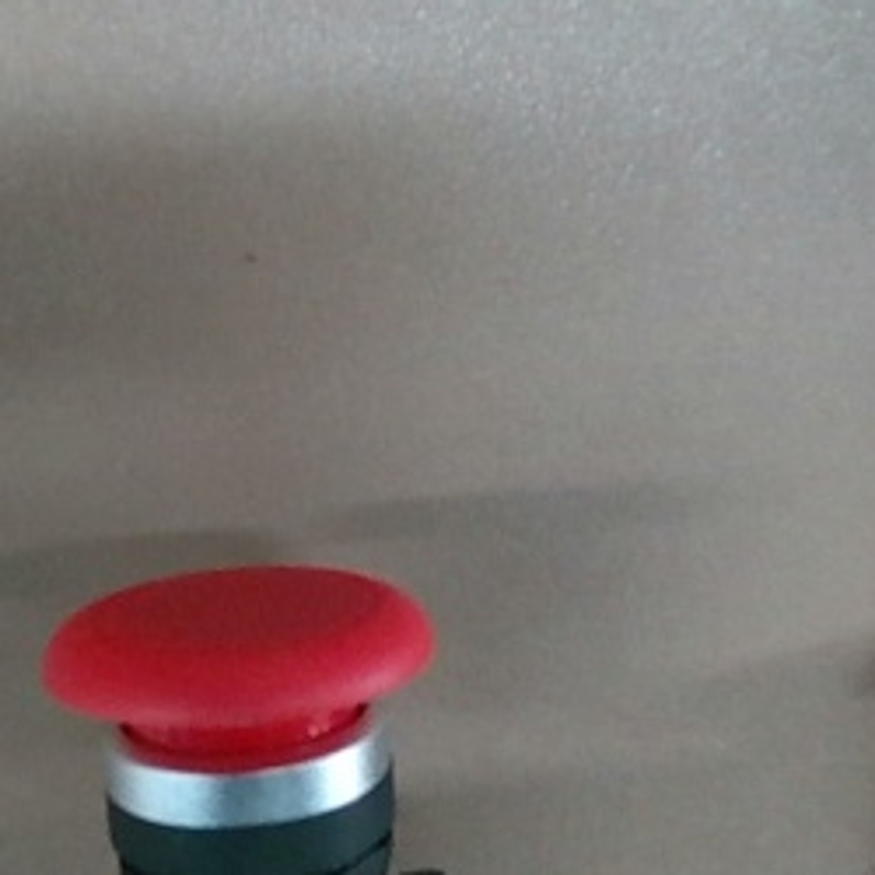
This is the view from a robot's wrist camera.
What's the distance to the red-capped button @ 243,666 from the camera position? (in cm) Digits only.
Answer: 12.6
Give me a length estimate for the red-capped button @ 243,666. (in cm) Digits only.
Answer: 3.6
